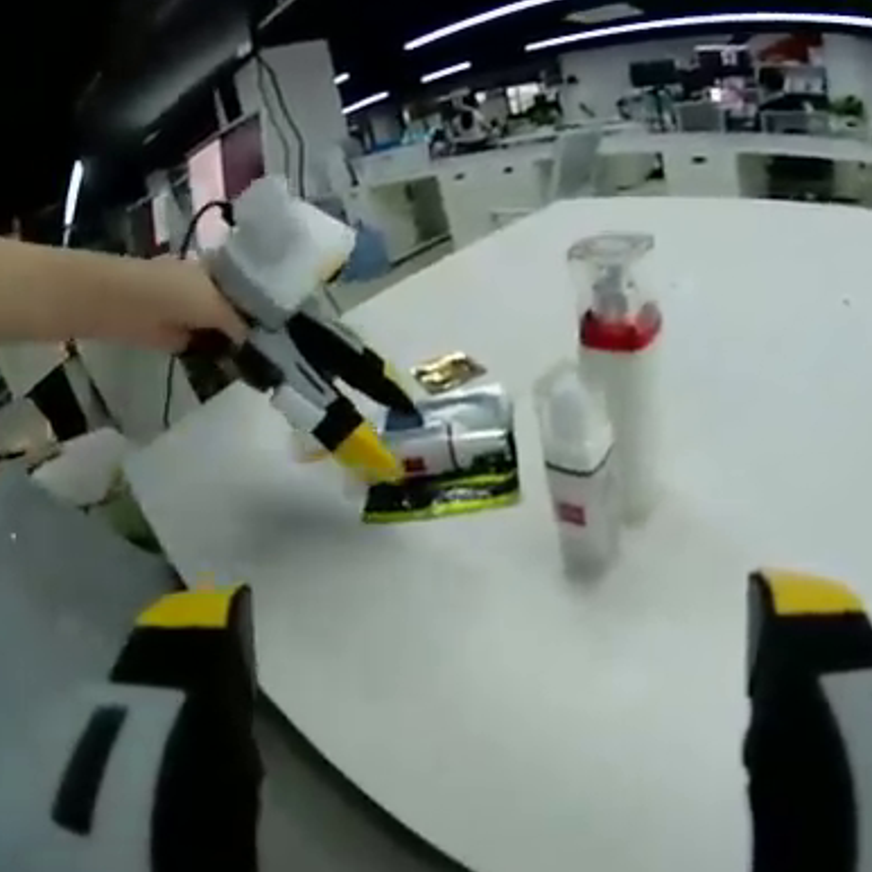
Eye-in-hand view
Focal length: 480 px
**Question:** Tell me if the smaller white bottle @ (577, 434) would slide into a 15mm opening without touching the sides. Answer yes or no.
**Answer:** No.

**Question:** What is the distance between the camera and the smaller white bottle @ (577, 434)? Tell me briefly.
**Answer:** Approximately 205mm.

